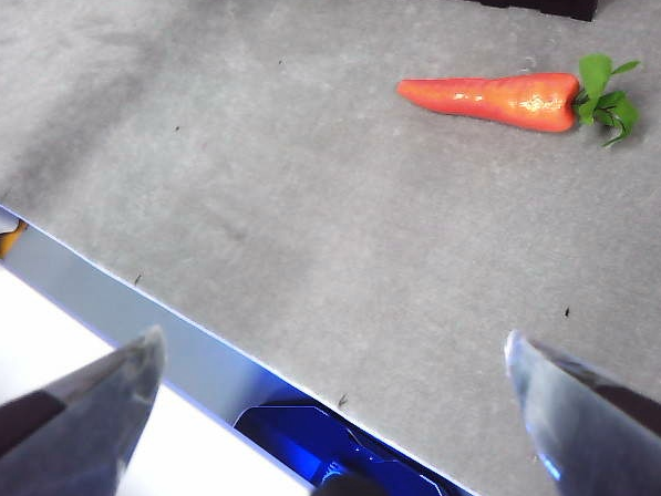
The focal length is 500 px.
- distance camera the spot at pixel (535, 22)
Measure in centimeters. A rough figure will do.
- 41 centimeters
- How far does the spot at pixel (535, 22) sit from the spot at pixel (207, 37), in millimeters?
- 328 millimeters
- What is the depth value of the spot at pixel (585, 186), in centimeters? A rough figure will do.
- 35 centimeters
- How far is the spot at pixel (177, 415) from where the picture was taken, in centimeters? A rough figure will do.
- 38 centimeters
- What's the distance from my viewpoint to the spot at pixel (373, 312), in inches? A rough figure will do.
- 14 inches
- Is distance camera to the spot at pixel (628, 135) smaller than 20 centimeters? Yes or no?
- No
